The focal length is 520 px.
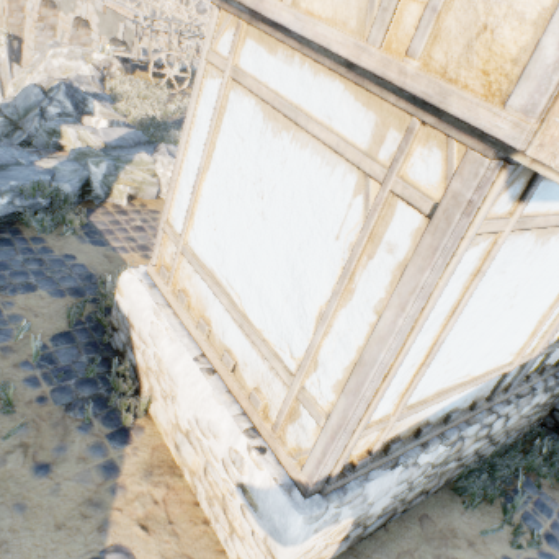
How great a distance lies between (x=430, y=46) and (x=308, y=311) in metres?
2.02

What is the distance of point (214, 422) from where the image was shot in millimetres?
4616

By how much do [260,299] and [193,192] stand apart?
1.32m

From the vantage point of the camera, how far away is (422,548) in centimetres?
531

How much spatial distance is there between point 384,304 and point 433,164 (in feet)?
3.09

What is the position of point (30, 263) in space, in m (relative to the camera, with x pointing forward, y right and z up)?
(6.92, -3.26, 0.23)

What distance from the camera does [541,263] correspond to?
412 centimetres

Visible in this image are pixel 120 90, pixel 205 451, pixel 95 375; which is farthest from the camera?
pixel 120 90

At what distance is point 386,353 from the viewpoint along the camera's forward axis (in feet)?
11.1

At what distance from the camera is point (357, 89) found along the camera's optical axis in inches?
131

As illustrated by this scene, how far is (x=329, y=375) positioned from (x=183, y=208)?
235 centimetres

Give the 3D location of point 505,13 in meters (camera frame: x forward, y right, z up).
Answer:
(2.34, 1.06, 1.25)

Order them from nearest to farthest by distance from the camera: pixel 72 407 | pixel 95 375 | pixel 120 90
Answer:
pixel 72 407 < pixel 95 375 < pixel 120 90

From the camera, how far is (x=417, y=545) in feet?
17.5

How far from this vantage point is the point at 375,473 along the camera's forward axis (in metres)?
4.55

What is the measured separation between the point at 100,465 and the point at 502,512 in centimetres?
431

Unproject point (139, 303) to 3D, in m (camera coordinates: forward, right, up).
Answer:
(5.56, -1.46, -0.23)

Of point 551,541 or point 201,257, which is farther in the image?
point 551,541

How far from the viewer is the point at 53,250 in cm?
730

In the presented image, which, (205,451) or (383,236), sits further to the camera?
(205,451)

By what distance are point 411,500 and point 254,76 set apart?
436 centimetres

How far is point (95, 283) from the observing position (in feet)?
23.0

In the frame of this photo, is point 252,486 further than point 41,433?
No
